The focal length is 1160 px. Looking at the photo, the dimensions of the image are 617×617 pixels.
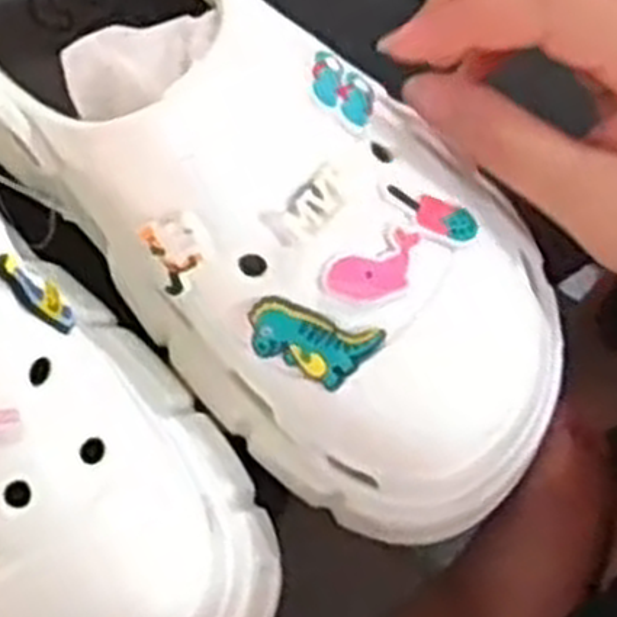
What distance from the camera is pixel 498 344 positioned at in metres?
0.32

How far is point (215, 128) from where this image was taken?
0.984ft

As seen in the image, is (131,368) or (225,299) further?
(131,368)

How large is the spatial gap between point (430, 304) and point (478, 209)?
0.04 meters

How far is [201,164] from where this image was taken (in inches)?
11.87

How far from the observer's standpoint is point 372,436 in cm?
31.8

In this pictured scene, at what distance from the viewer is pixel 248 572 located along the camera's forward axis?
330 mm

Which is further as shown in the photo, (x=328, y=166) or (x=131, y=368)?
(x=131, y=368)

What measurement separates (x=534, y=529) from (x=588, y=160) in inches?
16.02

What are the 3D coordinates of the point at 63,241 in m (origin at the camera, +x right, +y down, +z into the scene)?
(-0.081, -0.022, 0.384)

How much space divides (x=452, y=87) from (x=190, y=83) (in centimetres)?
7.5

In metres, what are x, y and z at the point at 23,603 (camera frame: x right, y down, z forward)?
(-0.074, 0.077, 0.309)

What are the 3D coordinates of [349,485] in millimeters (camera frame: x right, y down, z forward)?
(12, 50, 334)

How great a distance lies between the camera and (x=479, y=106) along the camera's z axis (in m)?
0.32

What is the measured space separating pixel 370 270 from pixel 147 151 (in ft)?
0.22

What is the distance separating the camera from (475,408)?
32.1cm

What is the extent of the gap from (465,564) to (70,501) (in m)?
0.41

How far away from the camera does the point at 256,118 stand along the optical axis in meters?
0.30

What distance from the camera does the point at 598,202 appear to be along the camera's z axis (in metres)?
0.32
